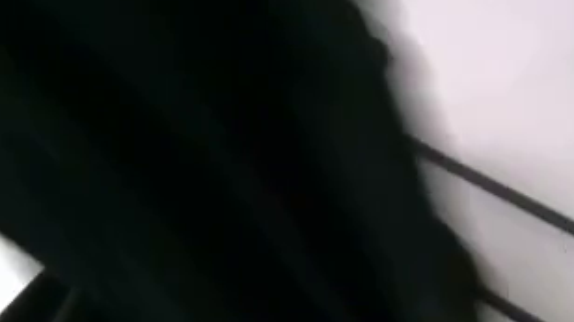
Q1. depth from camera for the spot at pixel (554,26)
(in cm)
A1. It's roughly 93.3 cm from the lens.

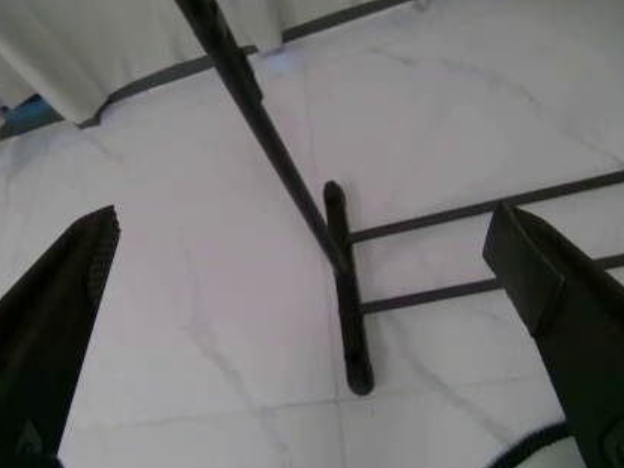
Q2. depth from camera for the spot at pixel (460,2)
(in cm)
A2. It's roughly 115.5 cm from the lens.

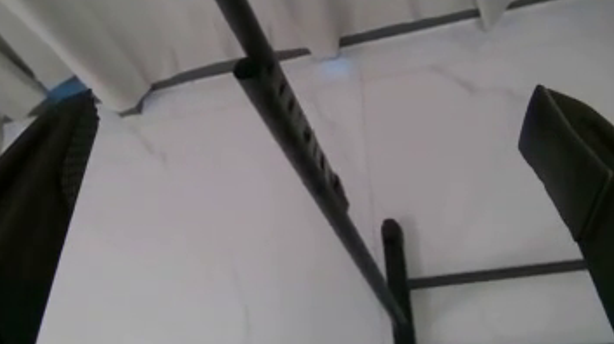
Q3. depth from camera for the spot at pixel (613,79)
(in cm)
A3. It's roughly 116.7 cm from the lens.

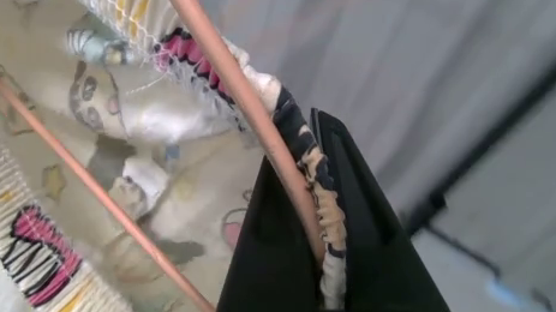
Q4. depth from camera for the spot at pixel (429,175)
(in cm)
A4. It's roughly 130.9 cm from the lens.

